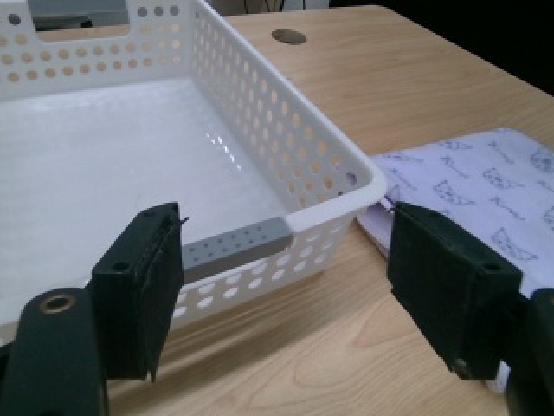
distance camera the grey handle at (234, 248)
149 mm.
Tell me the distance from the viewpoint to the point at (293, 383).
198 mm from the camera.
Say which is more distant from the camera: the point at (333, 177) or the point at (135, 148).
The more distant is the point at (135, 148).
how far apart the point at (333, 177) and the point at (293, 383)
That's roughly 116 mm.
Can you tell if the point at (400, 21) is closer to the camera than the point at (217, 267)? Write 1 for yes and 0 for no.
0
Based on this photo, what's the distance between the point at (416, 212) and the grey handle at (234, 248)?
I get 77 mm.
The point at (416, 212) — depth?
Roughly 93 mm from the viewpoint.
